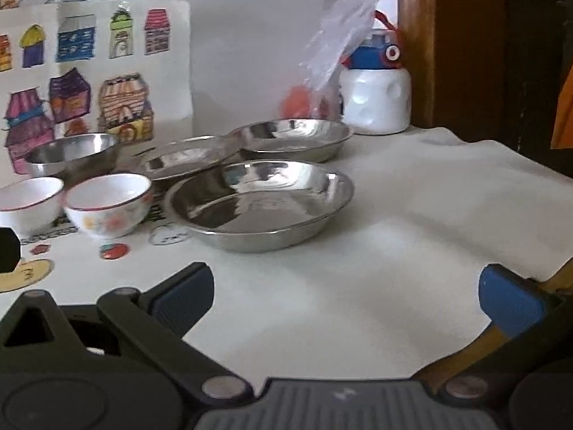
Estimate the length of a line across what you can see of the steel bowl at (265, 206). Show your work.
Actual size ≈ 15.5 cm
Opposite edges: (163, 211), (349, 201)
Size in pixels = √((349 − 163)² + (211 − 201)²) = 186 px
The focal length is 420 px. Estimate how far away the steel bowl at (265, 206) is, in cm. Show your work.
Depth = focal length × actual size ÷ size in pixels = 420 × 15.5 ÷ 186 = 35.0 cm
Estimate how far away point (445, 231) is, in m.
0.335
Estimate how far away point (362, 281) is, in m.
0.274
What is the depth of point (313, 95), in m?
0.583
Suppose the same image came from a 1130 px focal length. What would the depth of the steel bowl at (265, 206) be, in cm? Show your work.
Depth = focal length × actual size ÷ size in pixels = 1130 × 15.5 ÷ 186 = 94.2 cm
